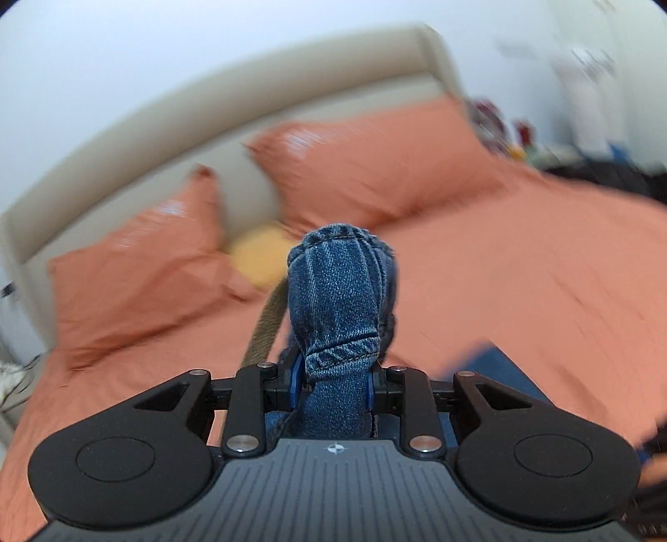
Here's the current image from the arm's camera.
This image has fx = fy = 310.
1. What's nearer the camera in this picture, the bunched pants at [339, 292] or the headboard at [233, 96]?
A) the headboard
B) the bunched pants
B
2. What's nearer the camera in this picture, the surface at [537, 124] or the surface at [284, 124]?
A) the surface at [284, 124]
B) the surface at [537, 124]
A
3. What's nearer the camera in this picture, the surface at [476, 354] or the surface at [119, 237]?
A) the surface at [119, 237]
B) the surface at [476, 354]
B
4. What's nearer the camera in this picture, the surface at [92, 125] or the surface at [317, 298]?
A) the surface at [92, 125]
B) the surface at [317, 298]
B
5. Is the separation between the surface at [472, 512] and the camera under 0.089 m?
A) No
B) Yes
B
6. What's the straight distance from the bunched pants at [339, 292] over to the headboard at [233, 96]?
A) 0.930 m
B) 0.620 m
A
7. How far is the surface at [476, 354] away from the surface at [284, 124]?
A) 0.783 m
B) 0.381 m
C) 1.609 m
A
